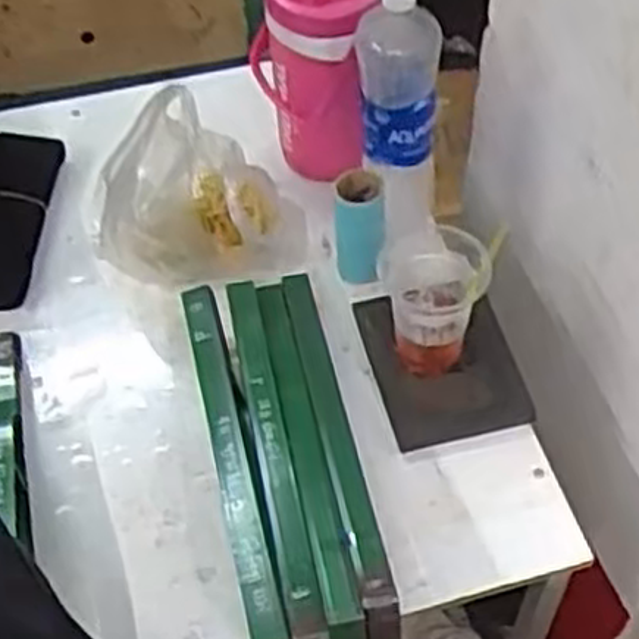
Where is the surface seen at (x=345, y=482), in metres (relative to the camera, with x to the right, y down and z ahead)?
(0.027, 0.166, 1.060)

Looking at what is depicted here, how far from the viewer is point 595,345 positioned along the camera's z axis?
1.211m

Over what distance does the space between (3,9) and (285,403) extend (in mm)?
1406

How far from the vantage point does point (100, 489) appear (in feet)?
3.662

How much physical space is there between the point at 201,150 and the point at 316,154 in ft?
0.500

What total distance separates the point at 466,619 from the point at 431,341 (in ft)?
2.279

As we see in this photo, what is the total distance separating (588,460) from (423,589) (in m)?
0.354

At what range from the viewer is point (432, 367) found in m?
1.155

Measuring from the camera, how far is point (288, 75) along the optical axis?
4.114 ft

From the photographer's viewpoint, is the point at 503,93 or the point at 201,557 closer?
the point at 201,557

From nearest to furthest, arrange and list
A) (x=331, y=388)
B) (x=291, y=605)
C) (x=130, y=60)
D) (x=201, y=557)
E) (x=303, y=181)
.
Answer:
(x=291, y=605) → (x=201, y=557) → (x=331, y=388) → (x=303, y=181) → (x=130, y=60)

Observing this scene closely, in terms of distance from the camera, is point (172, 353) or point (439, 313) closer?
point (439, 313)

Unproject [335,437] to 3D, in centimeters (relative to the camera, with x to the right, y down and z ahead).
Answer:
(1.8, 12.6, 112.4)

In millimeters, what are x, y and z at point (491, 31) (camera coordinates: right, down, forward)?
(204, -336, 1281)

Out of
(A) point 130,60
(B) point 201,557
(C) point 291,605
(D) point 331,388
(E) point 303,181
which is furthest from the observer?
(A) point 130,60

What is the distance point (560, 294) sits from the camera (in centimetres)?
125.0

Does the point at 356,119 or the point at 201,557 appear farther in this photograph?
the point at 356,119

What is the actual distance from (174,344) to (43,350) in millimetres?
149

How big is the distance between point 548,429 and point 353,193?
0.400 metres

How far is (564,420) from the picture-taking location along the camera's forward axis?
4.229 feet

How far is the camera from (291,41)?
48.44 inches

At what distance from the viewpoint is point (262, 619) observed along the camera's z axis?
2.930ft

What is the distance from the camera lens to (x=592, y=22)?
107.1 cm
